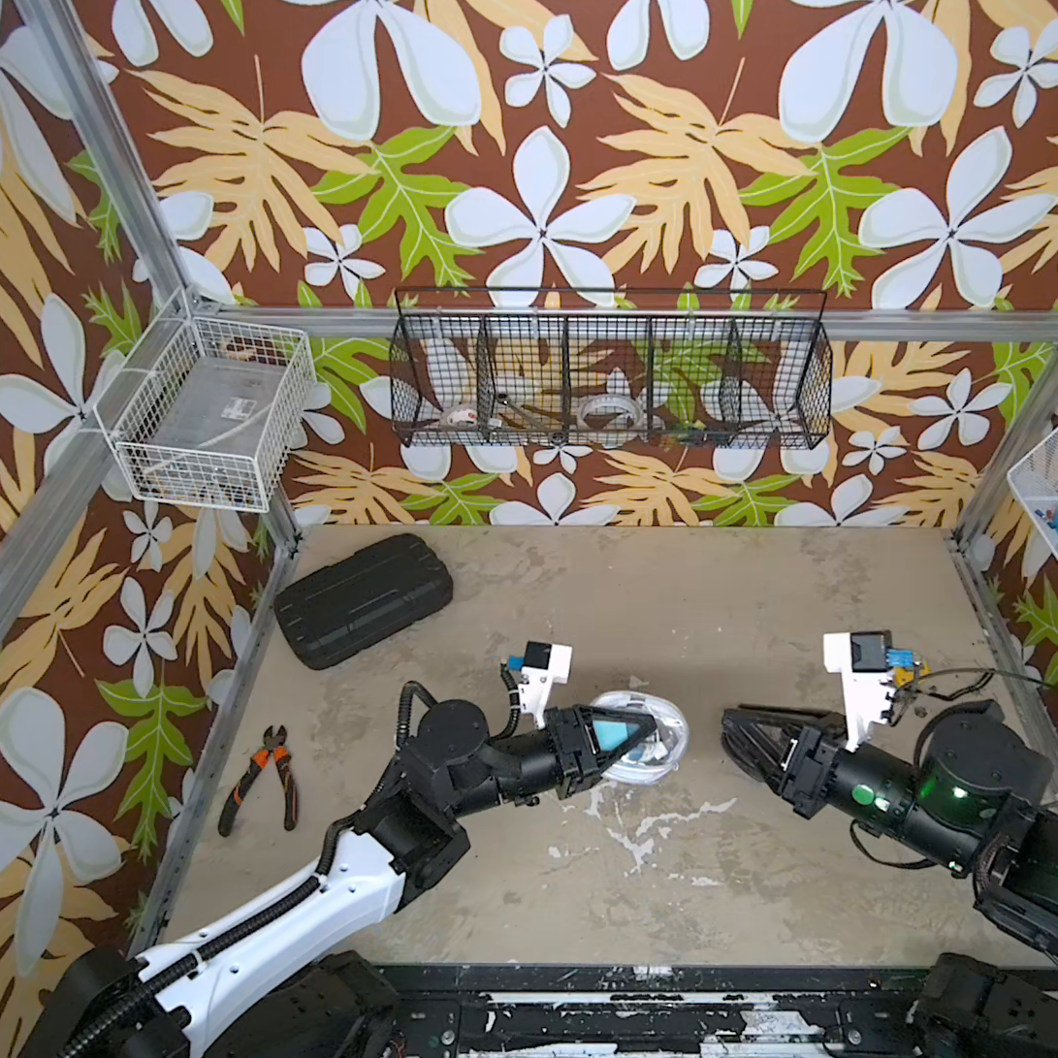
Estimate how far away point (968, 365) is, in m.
1.02
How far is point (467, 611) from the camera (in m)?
1.13
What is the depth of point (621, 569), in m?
1.20
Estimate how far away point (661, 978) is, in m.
0.82
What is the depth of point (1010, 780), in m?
0.44
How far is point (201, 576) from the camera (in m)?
1.01
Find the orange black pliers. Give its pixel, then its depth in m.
(273, 738), 0.974 m
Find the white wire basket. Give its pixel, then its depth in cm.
(202, 412), 86.9 cm
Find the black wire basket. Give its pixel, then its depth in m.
(717, 369), 0.992 m
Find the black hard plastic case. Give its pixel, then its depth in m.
(322, 616), 1.043 m
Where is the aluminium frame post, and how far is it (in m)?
(184, 288), 0.905 m
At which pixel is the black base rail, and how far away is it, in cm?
(870, 1019), 76.8 cm
